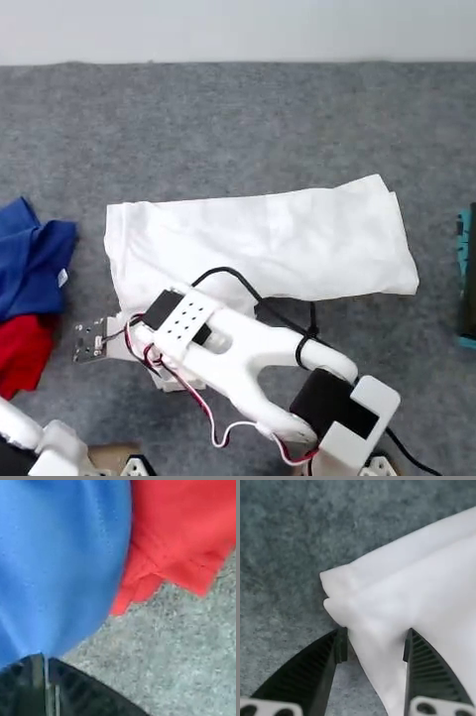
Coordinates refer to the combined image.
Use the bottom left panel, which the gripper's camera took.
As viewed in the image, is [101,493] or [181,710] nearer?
[101,493]

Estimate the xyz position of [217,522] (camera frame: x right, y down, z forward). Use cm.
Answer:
(3.1, -2.4, 16.1)

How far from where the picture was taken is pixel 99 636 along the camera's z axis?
21.9cm

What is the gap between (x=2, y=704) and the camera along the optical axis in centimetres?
10.7

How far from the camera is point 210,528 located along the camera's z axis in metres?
0.162

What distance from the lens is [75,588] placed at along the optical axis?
0.145 m

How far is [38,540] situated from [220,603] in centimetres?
10.4

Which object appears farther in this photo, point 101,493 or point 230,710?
point 230,710

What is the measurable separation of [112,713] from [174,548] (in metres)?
0.072

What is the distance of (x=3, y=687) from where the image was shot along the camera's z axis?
11.4 centimetres

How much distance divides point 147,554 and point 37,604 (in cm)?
4.3

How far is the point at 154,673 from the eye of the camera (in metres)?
0.226

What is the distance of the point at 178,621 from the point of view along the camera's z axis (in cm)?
21.8

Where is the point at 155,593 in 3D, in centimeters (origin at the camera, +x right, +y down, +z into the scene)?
(1.6, -0.2, 21.3)

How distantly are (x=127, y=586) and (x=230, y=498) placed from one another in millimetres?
55

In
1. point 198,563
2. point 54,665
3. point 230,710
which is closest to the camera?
point 54,665

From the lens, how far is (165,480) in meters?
0.157

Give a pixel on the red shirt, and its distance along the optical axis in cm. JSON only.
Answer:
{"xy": [218, 483], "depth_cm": 15.8}
